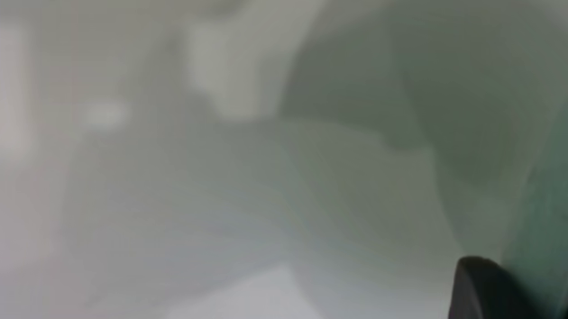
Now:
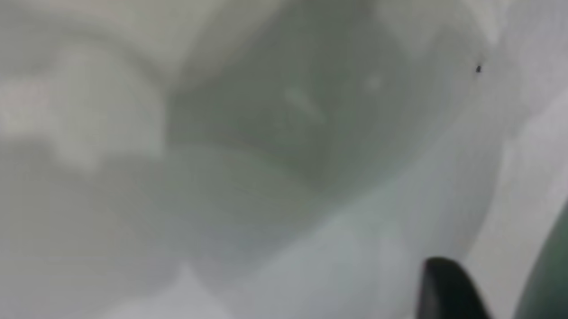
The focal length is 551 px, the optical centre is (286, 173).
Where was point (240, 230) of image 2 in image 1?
[442, 155]
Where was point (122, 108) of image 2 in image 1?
[333, 19]
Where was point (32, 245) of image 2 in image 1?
[245, 159]
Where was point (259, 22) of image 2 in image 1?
out of view
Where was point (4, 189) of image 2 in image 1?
[223, 102]
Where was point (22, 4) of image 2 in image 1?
out of view
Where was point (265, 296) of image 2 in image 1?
[463, 227]
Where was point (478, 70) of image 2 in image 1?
out of view
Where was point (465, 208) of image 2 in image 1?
out of view
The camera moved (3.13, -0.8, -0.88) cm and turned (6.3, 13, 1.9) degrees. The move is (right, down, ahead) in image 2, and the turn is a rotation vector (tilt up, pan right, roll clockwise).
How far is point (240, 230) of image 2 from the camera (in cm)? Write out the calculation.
Same point in image 1: (442, 155)
Lens distortion: small
Without the rotation = (442, 155) rotated by (-6.3, -13, -1.9) degrees = (313, 213)
Parallax in x = 313 − 240 = 73 px
Pixels from centre = 313 − 286 = 27 px
Depth = (focal length × move right − pixels from centre × move ahead) / parallax = (551 × 3.13 − 27 × (-0.88)) / 73 = (1724.63 − (-23.76)) / 73 = 1748.39 / 73 = 24.0 cm
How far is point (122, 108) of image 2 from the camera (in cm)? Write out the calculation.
Same point in image 1: (333, 19)
Lens distortion: small
Without the rotation = (333, 19) rotated by (-6.3, -13, -1.9) degrees = (204, 83)
Parallax in x = 204 − 122 = 82 px
Pixels from centre = 204 − 286 = -82 px
Depth = (focal length × move right − pixels from centre × move ahead) / parallax = (551 × 3.13 − (-82) × (-0.88)) / 82 = (1724.63 − 72.16) / 82 = 1652.47 / 82 = 20.2 cm
